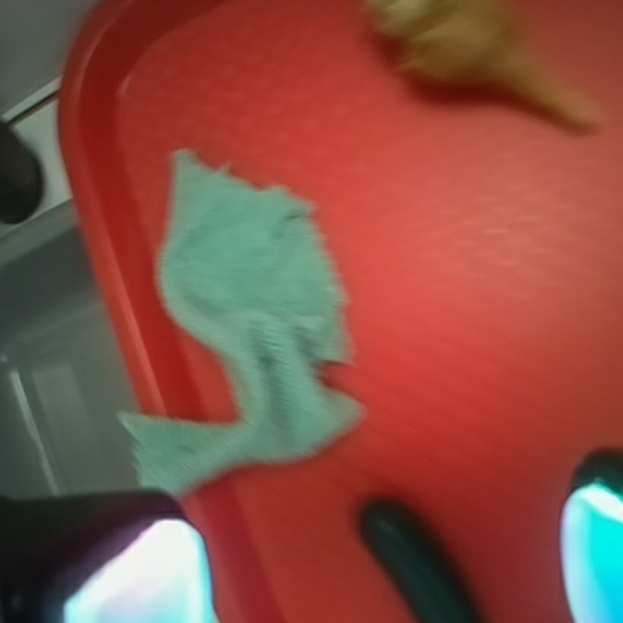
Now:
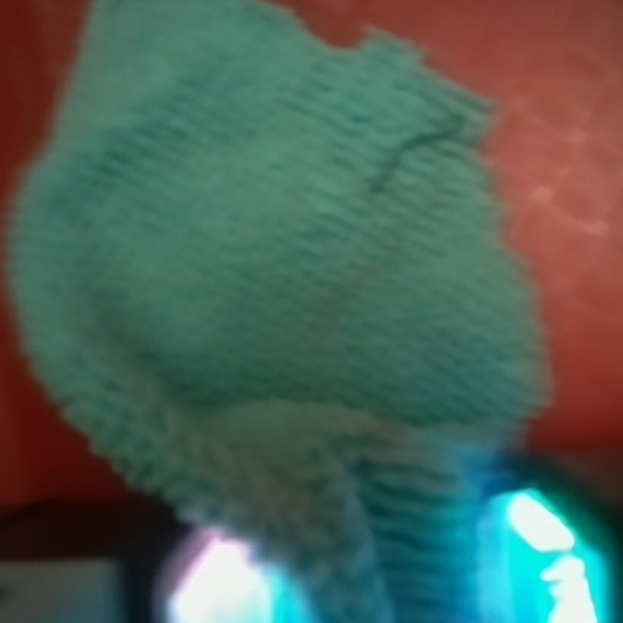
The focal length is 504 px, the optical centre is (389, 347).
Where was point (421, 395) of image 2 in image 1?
[303, 304]
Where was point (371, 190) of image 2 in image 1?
[278, 236]
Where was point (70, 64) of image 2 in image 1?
[177, 206]
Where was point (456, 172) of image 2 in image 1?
[307, 226]
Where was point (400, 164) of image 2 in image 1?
[286, 226]
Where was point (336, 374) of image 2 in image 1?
[275, 300]
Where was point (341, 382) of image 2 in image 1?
[276, 303]
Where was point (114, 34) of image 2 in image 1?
[191, 194]
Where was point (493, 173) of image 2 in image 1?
[320, 225]
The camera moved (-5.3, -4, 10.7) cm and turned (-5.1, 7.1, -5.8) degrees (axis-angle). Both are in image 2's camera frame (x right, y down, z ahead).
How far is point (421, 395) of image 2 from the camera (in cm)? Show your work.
In image 1: (303, 304)
Lens distortion: small
Corrected for the turn = (303, 304) rotated by (5.1, -7.1, 5.8) degrees = (243, 244)
Shift in x = 243 - 421 = -178 px
Pixels from centre = 243 - 389 = -146 px
Depth = (focal length * move right - pixels from centre * move ahead) / shift = (504 * (-5.3) - (-146) * 10.7) / (-178) = (-2671.2 - (-1562.2)) / (-178) = -1109 / (-178) = 6.2 cm
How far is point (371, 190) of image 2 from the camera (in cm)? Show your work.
In image 1: (278, 236)
Lens distortion: small
Corrected for the turn = (278, 236) rotated by (5.1, -7.1, 5.8) degrees = (222, 168)
Shift in x = 222 - 371 = -149 px
Pixels from centre = 222 - 389 = -167 px
Depth = (focal length * move right - pixels from centre * move ahead) / shift = (504 * (-5.3) - (-167) * 10.7) / (-149) = (-2671.2 - (-1786.9)) / (-149) = -884.3 / (-149) = 5.9 cm
